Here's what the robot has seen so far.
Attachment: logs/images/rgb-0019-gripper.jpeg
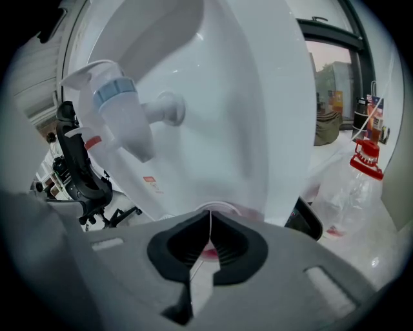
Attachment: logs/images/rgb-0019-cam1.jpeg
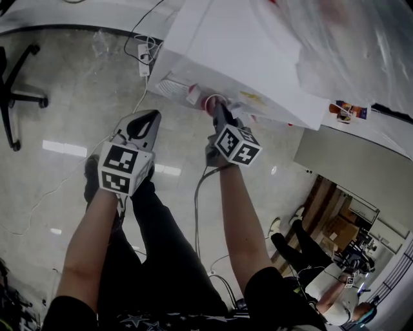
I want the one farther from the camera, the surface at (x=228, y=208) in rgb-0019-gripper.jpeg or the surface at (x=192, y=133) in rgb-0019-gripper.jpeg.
I think the surface at (x=228, y=208) in rgb-0019-gripper.jpeg.

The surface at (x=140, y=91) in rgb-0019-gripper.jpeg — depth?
It's about 74 mm away.

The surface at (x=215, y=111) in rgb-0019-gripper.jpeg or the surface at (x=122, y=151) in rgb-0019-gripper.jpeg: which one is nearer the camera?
The surface at (x=215, y=111) in rgb-0019-gripper.jpeg is closer to the camera.

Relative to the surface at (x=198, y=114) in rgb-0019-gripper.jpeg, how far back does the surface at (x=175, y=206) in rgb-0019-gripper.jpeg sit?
About 112 mm further away.

